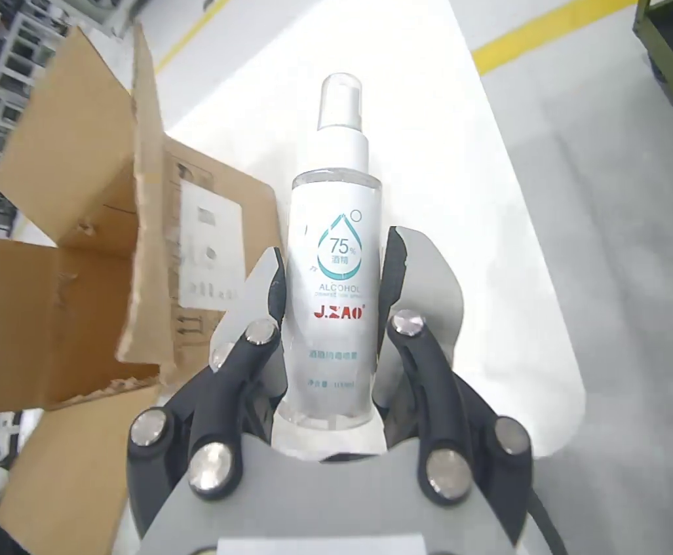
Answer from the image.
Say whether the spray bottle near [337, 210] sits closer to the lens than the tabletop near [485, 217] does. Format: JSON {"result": true}
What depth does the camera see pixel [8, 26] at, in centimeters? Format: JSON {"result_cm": 324.9}
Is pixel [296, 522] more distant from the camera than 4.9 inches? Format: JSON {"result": false}
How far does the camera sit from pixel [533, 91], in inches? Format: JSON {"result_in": 31.4}
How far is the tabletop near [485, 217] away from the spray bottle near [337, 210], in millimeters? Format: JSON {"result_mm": 212}
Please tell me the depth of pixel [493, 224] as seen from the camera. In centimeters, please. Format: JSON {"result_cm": 26.9}
